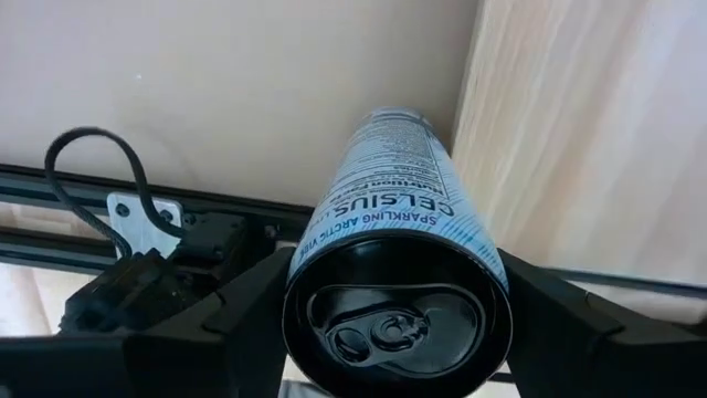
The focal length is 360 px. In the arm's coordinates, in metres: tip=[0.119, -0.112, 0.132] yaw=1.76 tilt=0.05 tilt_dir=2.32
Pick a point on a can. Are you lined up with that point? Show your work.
Can: at (399, 320)
Spot straight below the gripper: (389, 265)
Offset right in the picture ~ -0.002 m
Offset up in the picture ~ 0.004 m
Picture right, in the arm's axes = (cos(yaw), sin(yaw)) = (cos(1.76), sin(1.76)) = (-0.188, 0.982)
Picture up, in the arm's axes = (-sin(yaw), cos(yaw)) = (-0.982, -0.188)
Move = offset right * picture right + offset up * picture up = -0.002 * (-0.188, 0.982) + 0.004 * (-0.982, -0.188) = (-0.004, -0.003) m
Target = tip + move = (0.119, -0.112) + (-0.004, -0.003) = (0.115, -0.115) m
Length of the move = sqrt((-0.004)**2 + (-0.003)**2) = 0.005 m
Lined up (within 0.02 m)? 0.005 < 0.02, so yes
